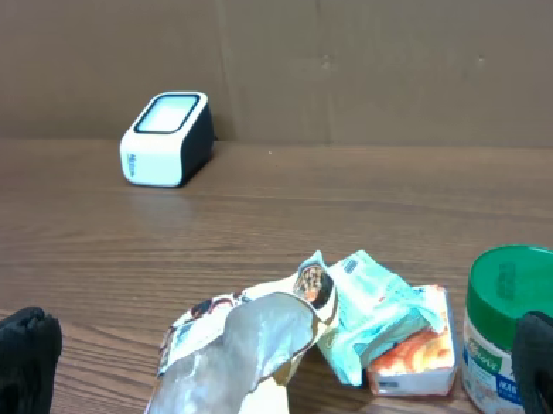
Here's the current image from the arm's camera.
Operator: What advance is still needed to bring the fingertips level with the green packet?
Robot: Around 14.4 centimeters to go.
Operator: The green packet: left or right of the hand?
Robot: Hmm, right.
